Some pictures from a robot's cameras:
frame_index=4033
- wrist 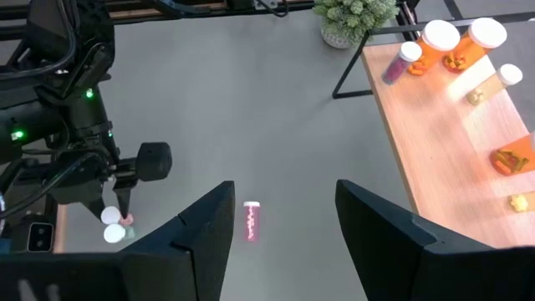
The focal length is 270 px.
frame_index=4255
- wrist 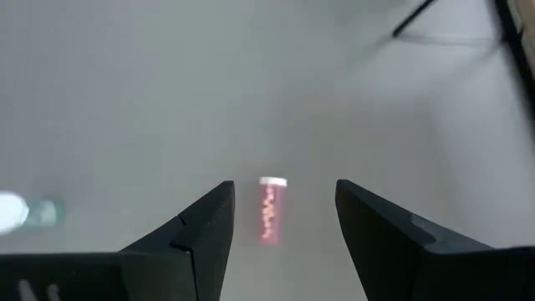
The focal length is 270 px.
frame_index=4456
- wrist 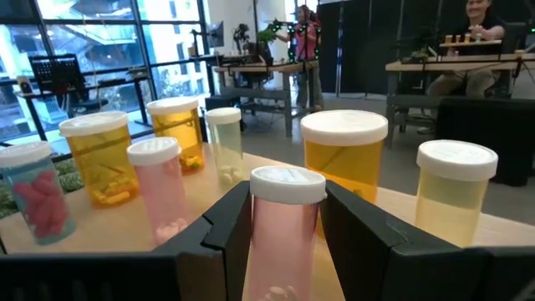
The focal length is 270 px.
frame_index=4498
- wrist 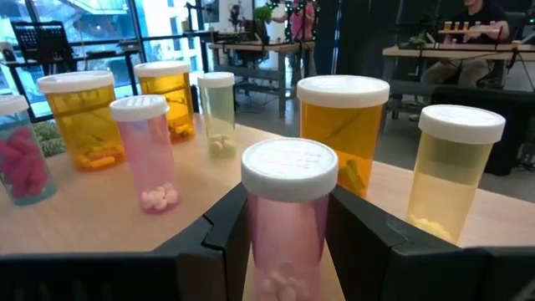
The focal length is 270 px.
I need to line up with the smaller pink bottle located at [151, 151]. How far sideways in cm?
left by 6.9 centimetres

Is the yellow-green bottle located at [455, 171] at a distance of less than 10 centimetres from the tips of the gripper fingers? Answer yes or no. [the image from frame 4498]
yes

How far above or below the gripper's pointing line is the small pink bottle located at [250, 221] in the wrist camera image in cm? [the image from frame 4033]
down by 21.7 centimetres

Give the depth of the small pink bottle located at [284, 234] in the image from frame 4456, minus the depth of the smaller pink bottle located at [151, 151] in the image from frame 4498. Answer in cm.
-5.0 centimetres

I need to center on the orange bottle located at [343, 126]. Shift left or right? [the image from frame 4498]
right

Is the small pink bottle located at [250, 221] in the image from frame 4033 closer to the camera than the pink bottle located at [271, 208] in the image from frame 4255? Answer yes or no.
no

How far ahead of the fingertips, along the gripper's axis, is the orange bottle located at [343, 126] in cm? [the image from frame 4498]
about 2.8 centimetres

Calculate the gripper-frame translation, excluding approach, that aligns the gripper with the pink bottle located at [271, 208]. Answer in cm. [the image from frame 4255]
left by 0.5 centimetres and down by 9.6 centimetres

